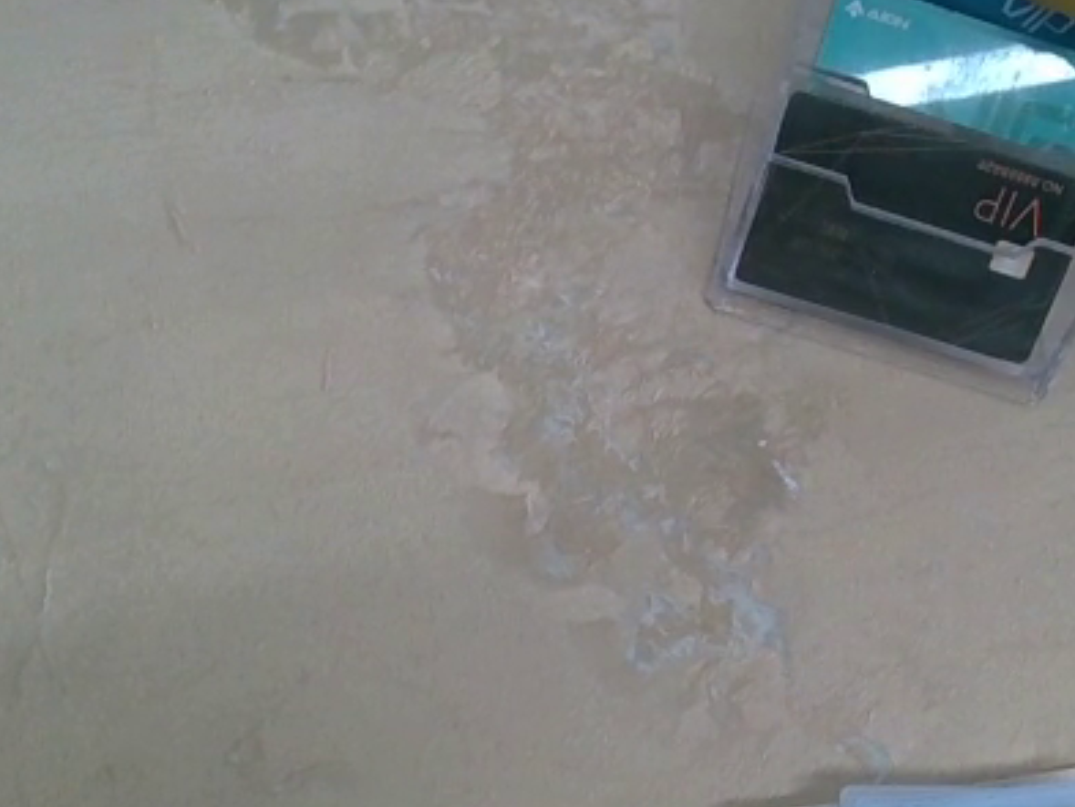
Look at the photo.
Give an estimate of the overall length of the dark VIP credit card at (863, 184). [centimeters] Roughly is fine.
9cm.
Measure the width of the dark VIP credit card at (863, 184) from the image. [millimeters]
About 57mm.
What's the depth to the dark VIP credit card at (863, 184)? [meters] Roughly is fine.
0.29m, roughly.
